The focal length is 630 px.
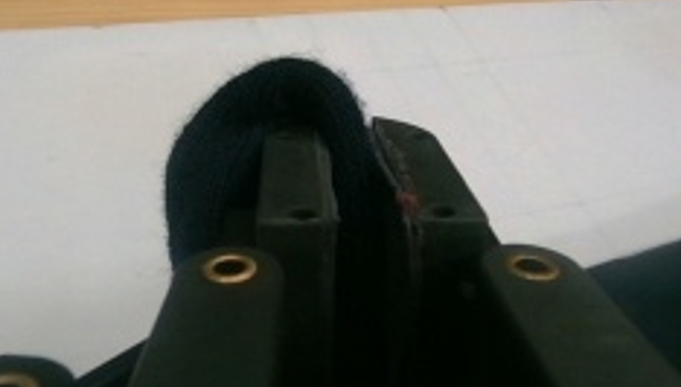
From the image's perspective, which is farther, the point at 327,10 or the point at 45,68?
the point at 327,10

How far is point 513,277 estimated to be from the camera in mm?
74

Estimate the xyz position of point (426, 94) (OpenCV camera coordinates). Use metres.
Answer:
(0.044, -0.051, 0.333)

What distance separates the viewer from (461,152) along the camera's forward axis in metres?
0.312

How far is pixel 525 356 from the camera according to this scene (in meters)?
0.062

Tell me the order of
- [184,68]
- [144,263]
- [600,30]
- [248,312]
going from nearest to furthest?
[248,312], [144,263], [184,68], [600,30]

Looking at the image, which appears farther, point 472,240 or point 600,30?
point 600,30

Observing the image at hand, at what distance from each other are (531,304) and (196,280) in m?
0.038

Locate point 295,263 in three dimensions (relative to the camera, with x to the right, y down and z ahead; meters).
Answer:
(-0.006, 0.009, 0.081)

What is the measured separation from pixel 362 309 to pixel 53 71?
24.3 cm

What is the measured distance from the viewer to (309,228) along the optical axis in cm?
8.2

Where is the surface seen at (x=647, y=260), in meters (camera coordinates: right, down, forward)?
(0.127, 0.028, 0.267)

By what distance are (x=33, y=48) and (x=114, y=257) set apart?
0.123 m

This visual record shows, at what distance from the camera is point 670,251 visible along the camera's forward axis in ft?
0.895

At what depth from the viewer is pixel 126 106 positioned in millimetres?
280

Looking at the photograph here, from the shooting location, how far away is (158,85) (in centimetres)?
29.2

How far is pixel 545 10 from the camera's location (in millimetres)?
414

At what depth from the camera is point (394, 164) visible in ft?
0.329

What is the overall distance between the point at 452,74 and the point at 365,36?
0.052m

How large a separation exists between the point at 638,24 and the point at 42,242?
15.27 inches

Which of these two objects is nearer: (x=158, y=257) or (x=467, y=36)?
(x=158, y=257)

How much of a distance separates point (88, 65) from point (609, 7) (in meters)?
0.336

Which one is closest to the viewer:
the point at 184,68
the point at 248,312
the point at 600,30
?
the point at 248,312
